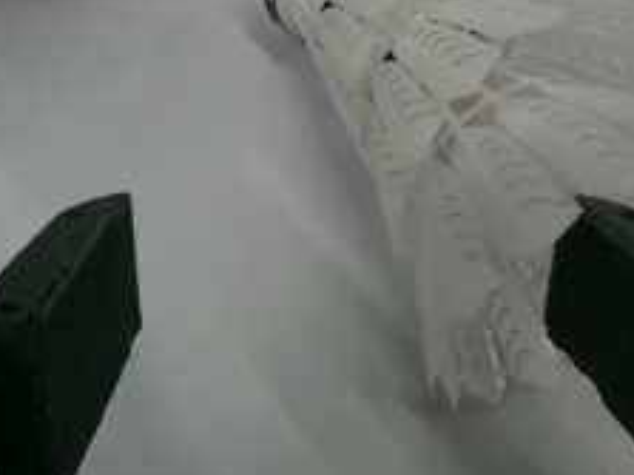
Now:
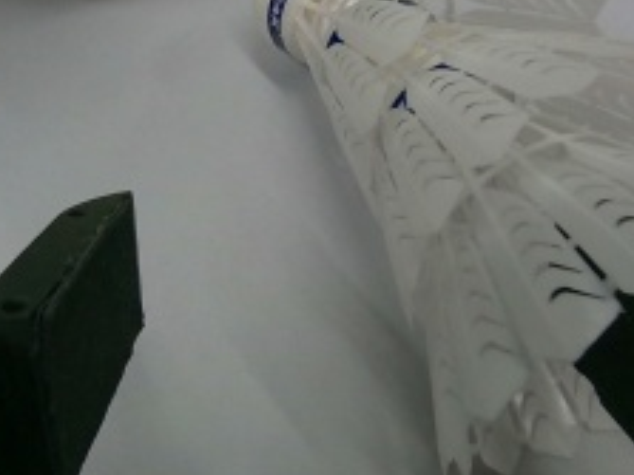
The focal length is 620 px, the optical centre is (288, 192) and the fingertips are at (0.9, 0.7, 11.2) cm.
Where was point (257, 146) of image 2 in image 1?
[255, 117]
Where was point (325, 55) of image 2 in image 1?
[318, 20]
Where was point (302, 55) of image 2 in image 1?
[297, 27]
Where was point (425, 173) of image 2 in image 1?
[409, 111]
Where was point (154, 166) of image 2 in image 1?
[157, 144]
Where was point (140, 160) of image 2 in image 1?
[143, 139]
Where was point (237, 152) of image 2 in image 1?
[236, 124]
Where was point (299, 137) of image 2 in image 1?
[296, 107]
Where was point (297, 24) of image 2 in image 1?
out of view
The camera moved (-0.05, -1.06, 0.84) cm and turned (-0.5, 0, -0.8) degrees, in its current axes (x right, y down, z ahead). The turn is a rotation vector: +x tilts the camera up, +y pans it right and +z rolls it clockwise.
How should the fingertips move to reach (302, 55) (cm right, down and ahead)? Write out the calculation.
Match in image 1: (297, 27)
Lens distortion: small
Without the rotation = (297, 27) rotated by (0.5, 0, 0.8) degrees = (299, 21)
Parallax in y = 21 − 55 = -34 px
Pixels from centre = 21 − 192 = -171 px
Depth = (focal length × move down − pixels from centre × move ahead) ÷ parallax = (620 × (-1.06) − (-171) × 0.84) ÷ (-34) = (-657.2 − (-143.64)) ÷ (-34) = -513.56 ÷ (-34) = 15.1 cm
Right of the camera = (x − centre x) × depth ÷ focal length = (302 − 288) × 15.1 ÷ 620 = 0.3 cm
Down from the camera = (y − centre y) × depth ÷ focal length = (55 − 192) × 15.1 ÷ 620 = -3.3 cm
Offset = (right, down, depth) − fingertips = (0.3, -3.3, 15.1) − (0.9, 0.7, 11.2) = (-0.6, -4.0, 3.9) cm
Is that point where the fingertips would close? no
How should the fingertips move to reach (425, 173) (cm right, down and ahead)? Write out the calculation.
Match in image 1: (409, 111)
Lens distortion: small
Without the rotation = (409, 111) rotated by (0.5, 0, 0.8) degrees = (410, 107)
Parallax in y = 107 − 173 = -66 px
Pixels from centre = 107 − 192 = -85 px
Depth = (focal length × move down − pixels from centre × move ahead) ÷ parallax = (620 × (-1.06) − (-85) × 0.84) ÷ (-66) = (-657.2 − (-71.4)) ÷ (-66) = -585.8 ÷ (-66) = 8.9 cm
Right of the camera = (x − centre x) × depth ÷ focal length = (425 − 288) × 8.9 ÷ 620 = 2.0 cm
Down from the camera = (y − centre y) × depth ÷ focal length = (173 − 192) × 8.9 ÷ 620 = -0.3 cm
Offset = (right, down, depth) − fingertips = (2.0, -0.3, 8.9) − (0.9, 0.7, 11.2) = (1.1, -1.0, -2.3) cm
Is that point where the fingertips would close? maybe
